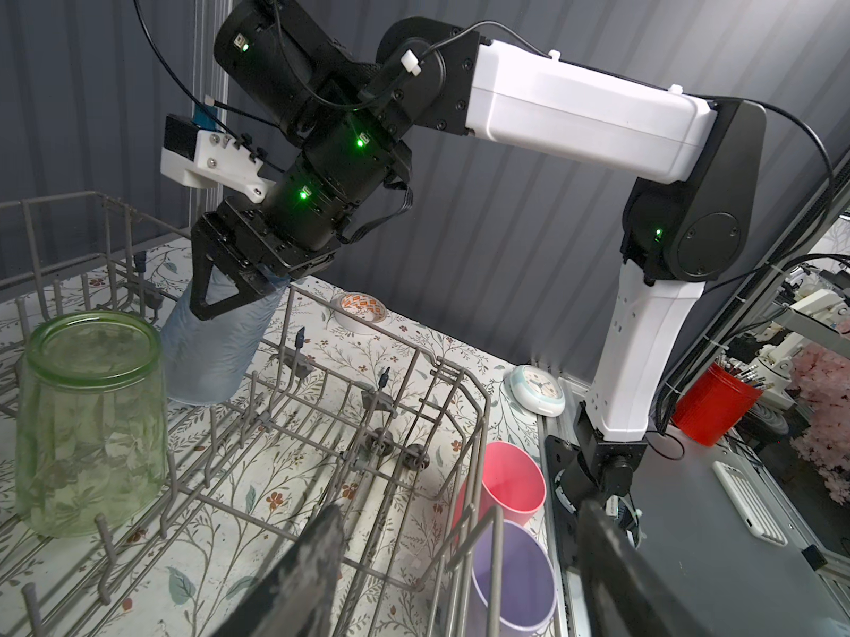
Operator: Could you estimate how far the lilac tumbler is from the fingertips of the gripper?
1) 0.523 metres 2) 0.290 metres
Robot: 2
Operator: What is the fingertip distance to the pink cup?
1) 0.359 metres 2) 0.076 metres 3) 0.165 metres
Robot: 1
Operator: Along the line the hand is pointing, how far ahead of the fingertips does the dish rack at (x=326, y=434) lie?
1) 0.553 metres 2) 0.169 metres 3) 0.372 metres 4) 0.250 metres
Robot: 4
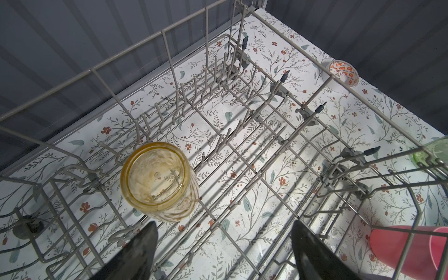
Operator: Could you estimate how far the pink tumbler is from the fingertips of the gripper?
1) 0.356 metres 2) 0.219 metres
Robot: 1
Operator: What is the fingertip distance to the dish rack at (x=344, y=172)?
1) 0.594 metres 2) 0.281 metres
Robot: 2
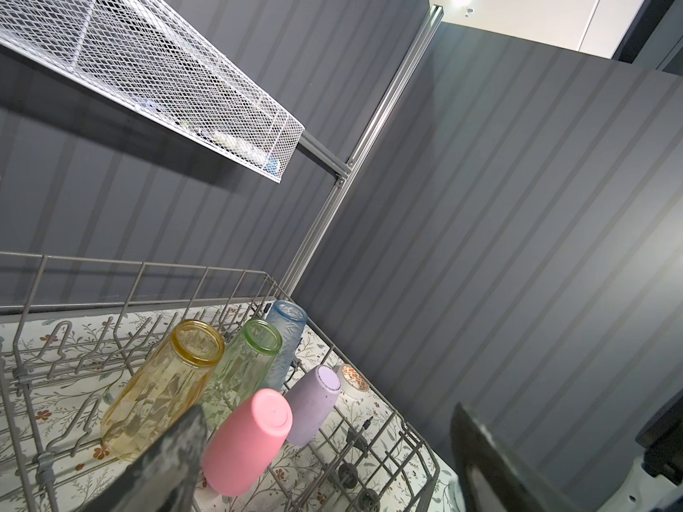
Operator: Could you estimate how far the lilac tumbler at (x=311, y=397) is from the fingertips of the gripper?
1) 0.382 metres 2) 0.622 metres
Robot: 1
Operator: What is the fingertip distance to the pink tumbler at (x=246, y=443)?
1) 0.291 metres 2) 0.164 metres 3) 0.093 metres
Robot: 1
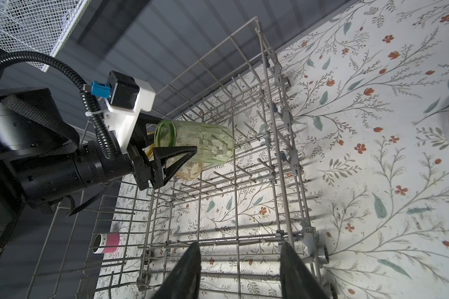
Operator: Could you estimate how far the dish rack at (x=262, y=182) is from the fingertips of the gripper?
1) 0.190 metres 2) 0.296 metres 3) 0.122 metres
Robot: 2
